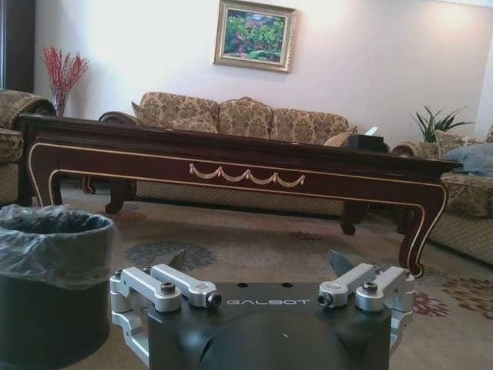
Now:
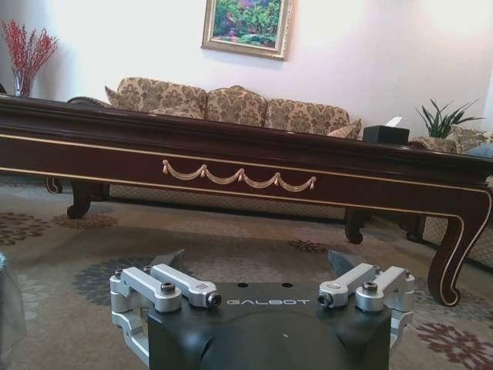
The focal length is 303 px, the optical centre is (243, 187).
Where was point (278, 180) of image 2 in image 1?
[276, 178]
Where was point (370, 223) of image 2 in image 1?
[366, 220]
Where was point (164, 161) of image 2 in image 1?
[190, 164]
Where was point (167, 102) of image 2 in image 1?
[184, 113]
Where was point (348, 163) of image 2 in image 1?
[330, 165]
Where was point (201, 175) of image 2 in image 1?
[218, 175]
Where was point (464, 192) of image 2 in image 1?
[424, 186]
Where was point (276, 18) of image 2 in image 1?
[281, 36]
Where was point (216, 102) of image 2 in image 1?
[227, 112]
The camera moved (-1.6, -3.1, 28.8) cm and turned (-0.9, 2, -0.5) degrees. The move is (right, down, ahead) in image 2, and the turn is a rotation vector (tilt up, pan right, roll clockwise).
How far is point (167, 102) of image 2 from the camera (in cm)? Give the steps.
In image 1: (184, 113)
Lens distortion: small
Corrected for the turn = (184, 113) rotated by (0.9, -2, 0.5) degrees = (173, 107)
Parallax in x = 173 - 167 = 6 px, too small to triangulate
Depth by eye ≈ 248.8 cm
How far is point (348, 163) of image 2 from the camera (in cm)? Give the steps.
In image 1: (330, 165)
Lens distortion: small
Corrected for the turn = (330, 165) rotated by (0.9, -2, 0.5) degrees = (319, 161)
Parallax in x = 319 - 348 = -29 px
Pixels from centre = 319 - 243 = 76 px
Depth = (focal length × move right - pixels from centre × move ahead) / parallax = (303 × (-1.6) - 76 × 28.8) / (-29) = (-484.8 - 2188.8) / (-29) = -2673.6 / (-29) = 92.2 cm
